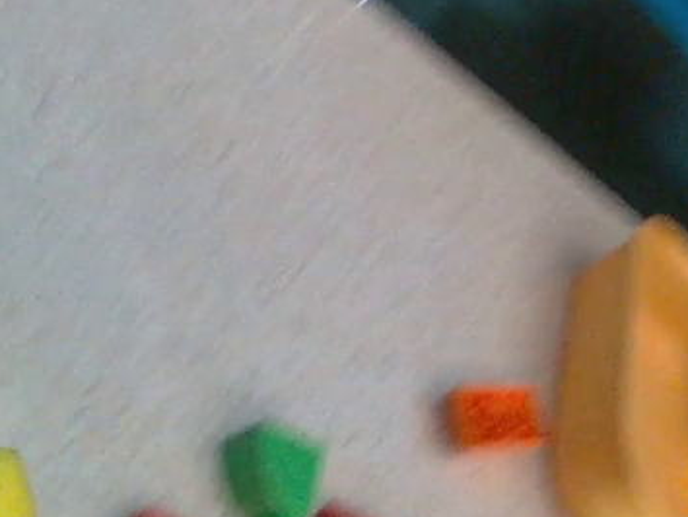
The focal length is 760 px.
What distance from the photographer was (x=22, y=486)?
0.097 m

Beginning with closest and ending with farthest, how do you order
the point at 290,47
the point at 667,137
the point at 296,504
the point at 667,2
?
the point at 296,504, the point at 290,47, the point at 667,2, the point at 667,137

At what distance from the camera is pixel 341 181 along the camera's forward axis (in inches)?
17.27

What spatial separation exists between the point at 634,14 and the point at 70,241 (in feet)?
1.365

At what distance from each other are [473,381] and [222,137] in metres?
0.198

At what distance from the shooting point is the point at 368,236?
0.434 m

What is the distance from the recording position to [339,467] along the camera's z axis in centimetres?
35.6

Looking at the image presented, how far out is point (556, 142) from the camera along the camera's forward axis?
623mm

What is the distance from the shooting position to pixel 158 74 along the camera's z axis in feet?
1.256

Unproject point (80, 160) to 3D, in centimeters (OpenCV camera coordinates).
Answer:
(-11.6, -4.4, 33.5)

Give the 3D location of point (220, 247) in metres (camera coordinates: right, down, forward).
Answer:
(-0.059, -0.006, 0.364)

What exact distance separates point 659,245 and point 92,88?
1.285 ft

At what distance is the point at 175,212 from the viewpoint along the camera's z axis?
0.356 meters

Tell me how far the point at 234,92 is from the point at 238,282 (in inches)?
4.52

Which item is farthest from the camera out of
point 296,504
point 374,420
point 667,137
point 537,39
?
point 667,137

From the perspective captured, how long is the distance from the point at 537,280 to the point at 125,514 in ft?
1.092

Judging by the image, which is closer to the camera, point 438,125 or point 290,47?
point 290,47

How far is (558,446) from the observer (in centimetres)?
45.1

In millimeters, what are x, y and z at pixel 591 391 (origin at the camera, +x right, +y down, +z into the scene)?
(148, 79, 453)

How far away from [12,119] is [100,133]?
38 millimetres

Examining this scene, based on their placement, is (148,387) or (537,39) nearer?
(148,387)

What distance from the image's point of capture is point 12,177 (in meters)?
0.311

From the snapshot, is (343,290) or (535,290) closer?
(343,290)
